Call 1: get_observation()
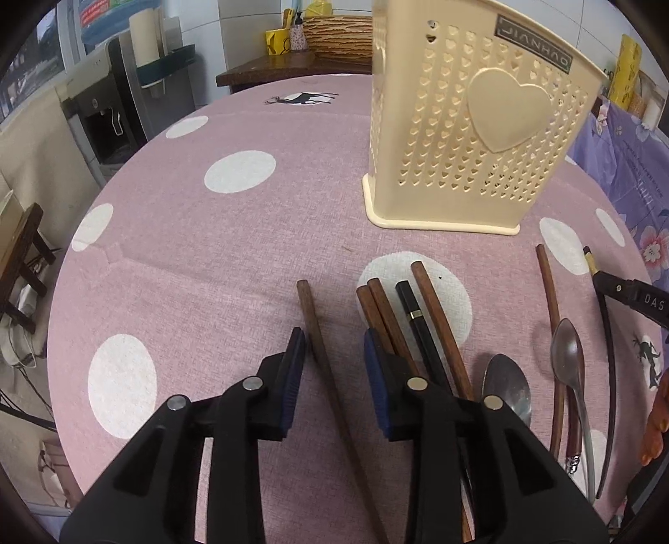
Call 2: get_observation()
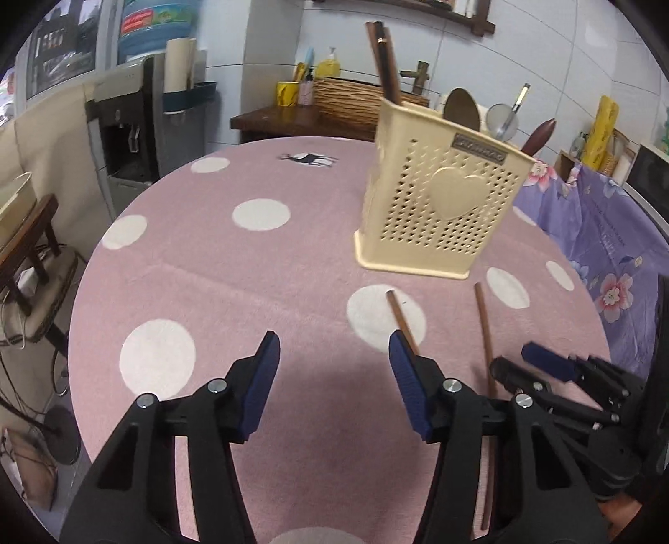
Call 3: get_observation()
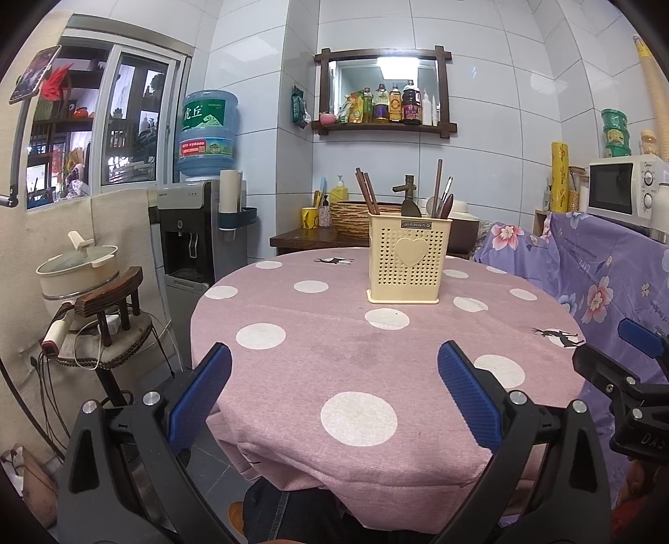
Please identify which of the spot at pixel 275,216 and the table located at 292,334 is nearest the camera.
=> The closer one is the table located at 292,334.
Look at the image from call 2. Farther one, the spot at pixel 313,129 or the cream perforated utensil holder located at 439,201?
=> The spot at pixel 313,129 is the more distant one.
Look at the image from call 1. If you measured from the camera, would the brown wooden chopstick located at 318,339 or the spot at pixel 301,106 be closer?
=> It's the brown wooden chopstick located at 318,339.
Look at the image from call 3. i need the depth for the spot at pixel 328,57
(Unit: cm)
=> It's 110.9 centimetres away.
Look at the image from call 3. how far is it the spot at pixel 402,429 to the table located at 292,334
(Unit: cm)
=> My estimate is 20.1 centimetres.
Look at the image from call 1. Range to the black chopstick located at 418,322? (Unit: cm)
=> Looks like 12.8 centimetres.
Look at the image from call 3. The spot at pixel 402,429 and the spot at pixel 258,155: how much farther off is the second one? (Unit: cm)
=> Around 83.9 centimetres deeper.
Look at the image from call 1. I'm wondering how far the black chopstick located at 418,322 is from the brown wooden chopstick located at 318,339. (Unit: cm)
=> My estimate is 5.3 centimetres.
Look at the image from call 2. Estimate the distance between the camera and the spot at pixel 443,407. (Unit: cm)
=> Maybe 6.9 centimetres.
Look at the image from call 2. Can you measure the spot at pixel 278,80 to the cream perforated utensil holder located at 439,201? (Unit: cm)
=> Around 97.0 centimetres, point to point.
